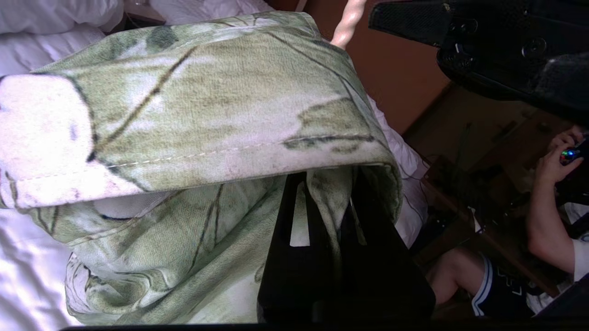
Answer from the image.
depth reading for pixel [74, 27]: 83.4 centimetres
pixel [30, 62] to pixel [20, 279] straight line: 51.7 centimetres
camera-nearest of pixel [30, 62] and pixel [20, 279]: Pixel [20, 279]
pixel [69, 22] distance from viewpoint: 80.6 centimetres
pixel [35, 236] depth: 40.0 centimetres
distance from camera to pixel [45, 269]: 38.0 centimetres
